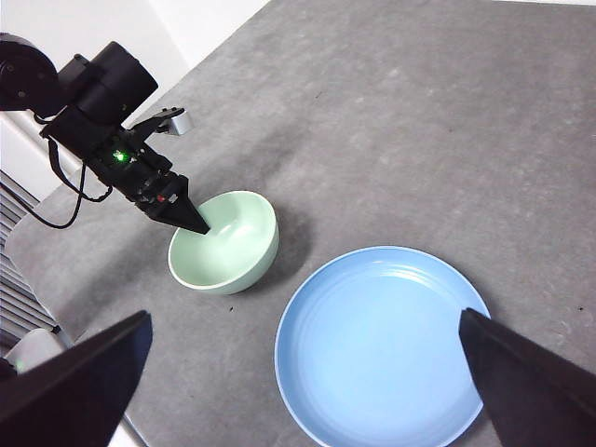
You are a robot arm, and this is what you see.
Pixel column 329, row 192 and the bowl at column 234, row 246 sit about 137 millimetres from each other.
The plate at column 381, row 344 and pixel column 428, row 129 sit about 288 millimetres from each other.
Pixel column 521, row 306 and pixel column 470, row 280 sit about 48 millimetres from each other.
Pixel column 373, row 135 and pixel column 258, row 333 sit about 301 millimetres from each other.
In the comparison between the plate at column 381, row 344 and the bowl at column 234, row 246, the closer to the camera is the plate.
Seen from the camera, pixel column 373, row 135 lies further off than pixel column 258, row 333 by about 119 millimetres.
As far as I can tell, pixel column 61, row 192 is 736 millimetres from the camera.
